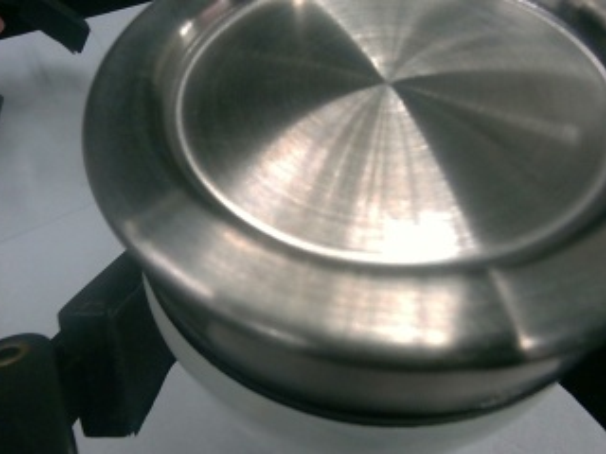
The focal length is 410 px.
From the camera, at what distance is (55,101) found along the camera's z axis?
306 millimetres

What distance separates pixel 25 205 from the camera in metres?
0.246

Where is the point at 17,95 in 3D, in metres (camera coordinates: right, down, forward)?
(-0.214, -0.099, 0.312)

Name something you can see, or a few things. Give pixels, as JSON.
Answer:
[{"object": "lid", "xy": [385, 140]}]

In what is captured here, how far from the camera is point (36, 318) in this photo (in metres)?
0.199

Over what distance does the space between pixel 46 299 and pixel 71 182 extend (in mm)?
82

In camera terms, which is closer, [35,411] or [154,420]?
[35,411]

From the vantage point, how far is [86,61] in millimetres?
336

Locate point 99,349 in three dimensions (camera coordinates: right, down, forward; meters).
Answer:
(-0.033, 0.020, 0.067)

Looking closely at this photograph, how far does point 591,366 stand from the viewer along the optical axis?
0.244 feet

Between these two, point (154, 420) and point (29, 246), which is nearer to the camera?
point (154, 420)

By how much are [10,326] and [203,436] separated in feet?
0.366

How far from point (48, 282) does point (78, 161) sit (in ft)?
0.295

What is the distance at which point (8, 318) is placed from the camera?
200 mm

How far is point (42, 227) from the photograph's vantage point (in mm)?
234

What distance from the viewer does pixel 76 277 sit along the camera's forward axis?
0.212 metres

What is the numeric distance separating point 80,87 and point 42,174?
0.090 m
